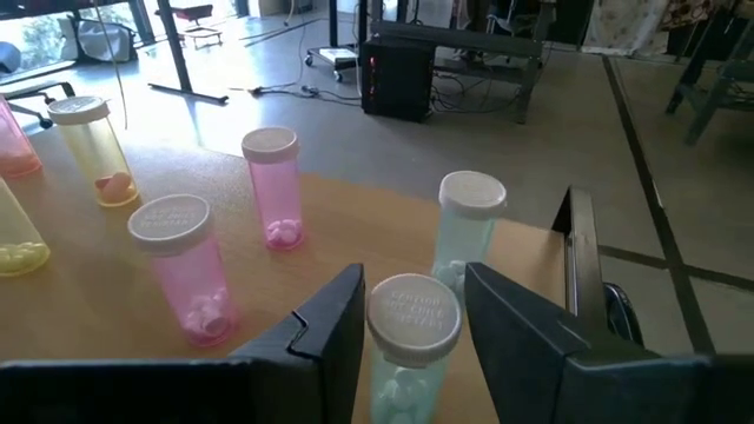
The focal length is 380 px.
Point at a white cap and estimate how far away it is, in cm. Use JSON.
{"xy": [415, 307], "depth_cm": 9.9}
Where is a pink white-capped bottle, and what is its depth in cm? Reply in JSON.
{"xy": [271, 143], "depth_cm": 17.7}
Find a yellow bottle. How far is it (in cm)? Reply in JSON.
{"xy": [25, 251], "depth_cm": 18.8}
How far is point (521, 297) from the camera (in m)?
0.083
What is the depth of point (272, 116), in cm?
267.6
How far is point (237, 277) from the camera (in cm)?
19.4
